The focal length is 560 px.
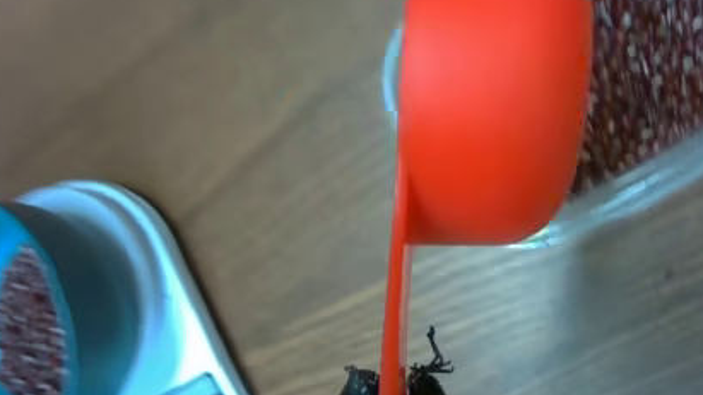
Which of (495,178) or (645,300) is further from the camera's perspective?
(645,300)

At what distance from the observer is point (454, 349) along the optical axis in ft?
1.008

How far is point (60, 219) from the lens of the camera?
1.096 ft

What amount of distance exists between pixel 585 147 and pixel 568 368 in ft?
0.389

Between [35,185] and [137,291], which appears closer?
[137,291]

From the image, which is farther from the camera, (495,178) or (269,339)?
(269,339)

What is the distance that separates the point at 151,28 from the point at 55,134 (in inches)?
4.44

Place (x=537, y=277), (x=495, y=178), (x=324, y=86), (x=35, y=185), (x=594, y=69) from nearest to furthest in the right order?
(x=495, y=178) → (x=594, y=69) → (x=537, y=277) → (x=324, y=86) → (x=35, y=185)

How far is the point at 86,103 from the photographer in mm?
418

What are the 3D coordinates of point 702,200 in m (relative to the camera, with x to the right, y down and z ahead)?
(0.172, 0.002, 0.254)

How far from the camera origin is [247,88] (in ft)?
1.186

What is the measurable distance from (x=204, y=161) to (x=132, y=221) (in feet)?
0.189

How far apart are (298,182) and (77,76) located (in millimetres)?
197

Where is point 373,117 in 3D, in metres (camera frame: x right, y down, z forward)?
(0.014, -0.047, 0.326)

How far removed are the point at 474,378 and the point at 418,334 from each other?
0.130 feet

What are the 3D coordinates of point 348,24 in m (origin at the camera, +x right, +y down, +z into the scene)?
(-0.001, -0.103, 0.332)

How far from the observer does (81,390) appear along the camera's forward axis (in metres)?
0.288

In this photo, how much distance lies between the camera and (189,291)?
35.9 centimetres

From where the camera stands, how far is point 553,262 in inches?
11.19

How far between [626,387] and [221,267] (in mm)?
251

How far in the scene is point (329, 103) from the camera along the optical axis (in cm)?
33.8

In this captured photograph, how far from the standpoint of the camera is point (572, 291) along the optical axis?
28.0 centimetres

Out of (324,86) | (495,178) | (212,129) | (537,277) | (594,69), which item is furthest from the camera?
(212,129)
